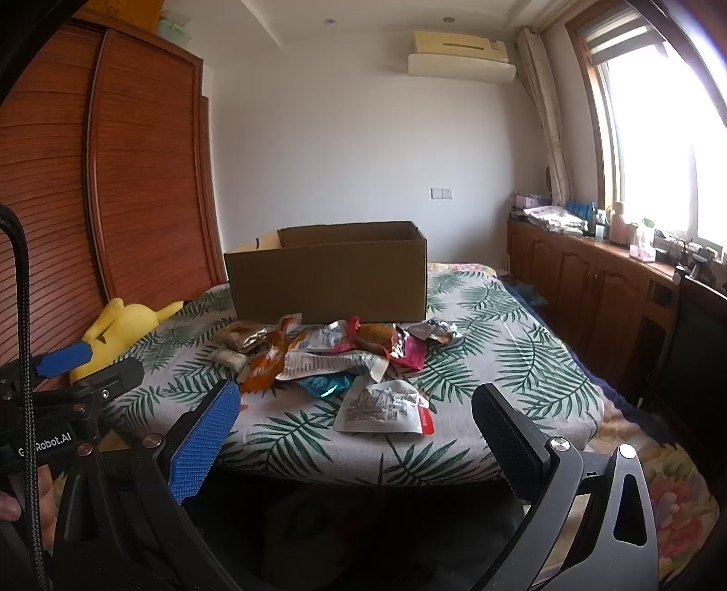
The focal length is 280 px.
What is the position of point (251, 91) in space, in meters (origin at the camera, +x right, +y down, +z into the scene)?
(-0.907, -1.820, 1.788)

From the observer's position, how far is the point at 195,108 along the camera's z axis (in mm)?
1030

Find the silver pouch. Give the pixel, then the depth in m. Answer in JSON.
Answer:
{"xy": [382, 407], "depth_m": 0.230}

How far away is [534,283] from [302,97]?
2302 mm

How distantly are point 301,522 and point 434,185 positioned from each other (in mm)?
2238

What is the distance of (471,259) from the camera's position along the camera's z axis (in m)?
2.242

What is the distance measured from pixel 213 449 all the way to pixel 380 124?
231.5cm

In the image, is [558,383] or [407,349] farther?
[407,349]

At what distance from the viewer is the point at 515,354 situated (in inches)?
11.90

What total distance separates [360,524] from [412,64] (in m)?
2.451

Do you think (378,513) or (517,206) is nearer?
(378,513)

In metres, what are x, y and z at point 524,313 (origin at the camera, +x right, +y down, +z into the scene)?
(0.273, 0.020, 0.398)

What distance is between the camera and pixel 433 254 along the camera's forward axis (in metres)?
2.260

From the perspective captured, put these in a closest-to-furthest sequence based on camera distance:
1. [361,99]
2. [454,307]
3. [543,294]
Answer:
[454,307] → [543,294] → [361,99]

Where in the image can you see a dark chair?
[695,337]

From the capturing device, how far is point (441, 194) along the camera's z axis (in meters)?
2.054

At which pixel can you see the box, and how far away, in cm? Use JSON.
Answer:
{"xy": [330, 273], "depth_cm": 39.0}

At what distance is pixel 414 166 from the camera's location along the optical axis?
199.0cm

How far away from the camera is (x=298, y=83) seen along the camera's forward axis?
1763 millimetres

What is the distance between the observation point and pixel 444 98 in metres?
1.734
